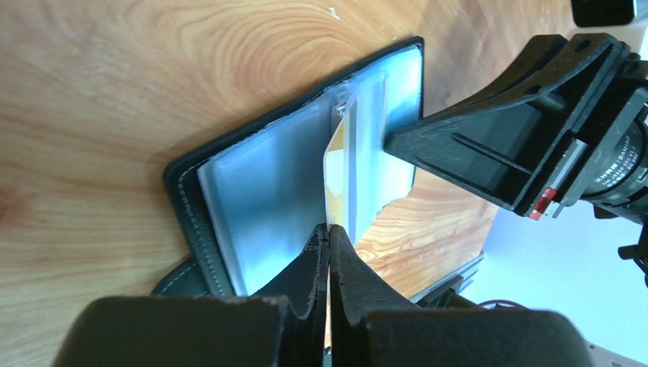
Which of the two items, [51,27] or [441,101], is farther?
[441,101]

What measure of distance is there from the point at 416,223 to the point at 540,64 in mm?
166

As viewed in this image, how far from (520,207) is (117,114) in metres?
0.20

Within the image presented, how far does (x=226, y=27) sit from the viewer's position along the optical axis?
10.8 centimetres

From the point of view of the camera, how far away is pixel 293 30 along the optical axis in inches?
5.06

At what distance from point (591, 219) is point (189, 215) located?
0.78m

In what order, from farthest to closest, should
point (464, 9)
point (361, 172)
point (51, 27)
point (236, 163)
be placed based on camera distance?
point (464, 9) → point (361, 172) → point (236, 163) → point (51, 27)

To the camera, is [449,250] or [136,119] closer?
[136,119]

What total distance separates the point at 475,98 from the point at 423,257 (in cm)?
22.2

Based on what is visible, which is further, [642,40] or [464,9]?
[464,9]

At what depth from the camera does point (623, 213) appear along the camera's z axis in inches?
8.89

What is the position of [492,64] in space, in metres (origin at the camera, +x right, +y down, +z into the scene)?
(0.160, -0.113, 0.328)

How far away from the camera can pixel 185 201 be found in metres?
0.11

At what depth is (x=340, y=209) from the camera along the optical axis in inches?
6.68

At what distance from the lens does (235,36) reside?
4.38 inches

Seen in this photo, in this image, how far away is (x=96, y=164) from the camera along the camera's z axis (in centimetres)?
9.3

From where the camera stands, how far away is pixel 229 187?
0.12m

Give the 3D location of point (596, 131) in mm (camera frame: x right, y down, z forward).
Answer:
(146, -28, 182)

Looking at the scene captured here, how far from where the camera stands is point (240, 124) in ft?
0.41

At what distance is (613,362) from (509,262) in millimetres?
386

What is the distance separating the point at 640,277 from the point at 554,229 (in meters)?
0.15

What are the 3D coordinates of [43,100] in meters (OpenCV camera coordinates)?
(-0.063, -0.019, 0.080)

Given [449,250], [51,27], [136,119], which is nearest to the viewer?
[51,27]
